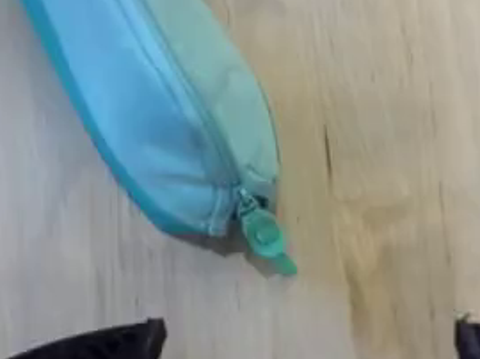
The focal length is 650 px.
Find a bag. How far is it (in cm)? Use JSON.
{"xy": [160, 82], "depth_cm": 28.1}
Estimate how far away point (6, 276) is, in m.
0.34
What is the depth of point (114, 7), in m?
0.28
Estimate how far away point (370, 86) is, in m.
0.40
